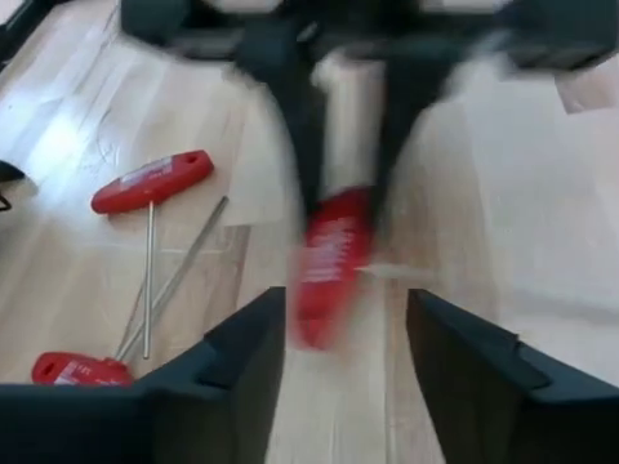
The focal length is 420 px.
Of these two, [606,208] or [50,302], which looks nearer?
[606,208]

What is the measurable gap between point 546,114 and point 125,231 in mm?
236

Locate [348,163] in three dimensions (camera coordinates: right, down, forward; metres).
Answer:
(0.021, -0.037, 0.225)

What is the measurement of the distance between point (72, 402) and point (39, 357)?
0.20m

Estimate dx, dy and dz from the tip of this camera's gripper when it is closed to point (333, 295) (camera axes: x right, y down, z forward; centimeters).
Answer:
(-0.1, 0.4, 5.1)

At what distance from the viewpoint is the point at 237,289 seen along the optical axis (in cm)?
19.9

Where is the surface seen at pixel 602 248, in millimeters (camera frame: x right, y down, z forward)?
(114, 6, 161)

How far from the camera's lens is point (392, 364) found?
15.9cm

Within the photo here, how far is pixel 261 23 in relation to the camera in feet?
0.52

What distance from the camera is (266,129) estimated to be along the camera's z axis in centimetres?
26.1

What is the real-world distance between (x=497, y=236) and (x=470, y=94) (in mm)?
94

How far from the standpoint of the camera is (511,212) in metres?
0.18

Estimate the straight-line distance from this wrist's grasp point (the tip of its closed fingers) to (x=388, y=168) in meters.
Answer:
0.07

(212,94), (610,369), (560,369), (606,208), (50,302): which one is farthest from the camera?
(212,94)

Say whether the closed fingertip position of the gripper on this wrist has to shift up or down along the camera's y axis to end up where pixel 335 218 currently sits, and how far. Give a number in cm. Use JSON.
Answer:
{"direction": "up", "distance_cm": 2.6}

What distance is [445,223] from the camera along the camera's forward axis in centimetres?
18.7

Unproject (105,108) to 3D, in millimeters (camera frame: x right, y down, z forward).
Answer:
(-165, -99, 336)

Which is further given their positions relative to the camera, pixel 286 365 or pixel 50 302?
pixel 50 302

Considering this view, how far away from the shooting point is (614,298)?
0.15 m

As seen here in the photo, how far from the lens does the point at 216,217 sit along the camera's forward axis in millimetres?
230

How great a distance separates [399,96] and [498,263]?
7.9cm

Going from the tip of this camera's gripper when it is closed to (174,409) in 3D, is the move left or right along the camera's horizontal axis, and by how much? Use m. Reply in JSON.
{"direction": "left", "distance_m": 0.024}

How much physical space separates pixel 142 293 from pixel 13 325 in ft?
0.26

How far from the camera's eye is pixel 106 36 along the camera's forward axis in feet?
1.38

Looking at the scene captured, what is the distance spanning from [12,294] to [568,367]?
10.97 inches

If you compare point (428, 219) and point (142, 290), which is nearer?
point (428, 219)

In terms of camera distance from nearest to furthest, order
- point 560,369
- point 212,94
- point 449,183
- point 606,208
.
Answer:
point 560,369 → point 606,208 → point 449,183 → point 212,94
